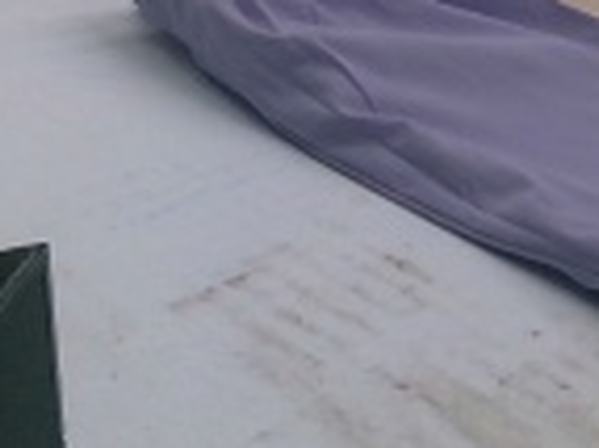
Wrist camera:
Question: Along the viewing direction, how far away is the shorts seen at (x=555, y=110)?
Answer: The depth is 36.3cm.

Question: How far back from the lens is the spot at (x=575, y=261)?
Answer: Close to 26.2cm.

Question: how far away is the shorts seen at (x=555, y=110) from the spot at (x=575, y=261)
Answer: I'd say 11.7cm.

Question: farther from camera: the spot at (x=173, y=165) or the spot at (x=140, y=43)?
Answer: The spot at (x=140, y=43) is the more distant one.

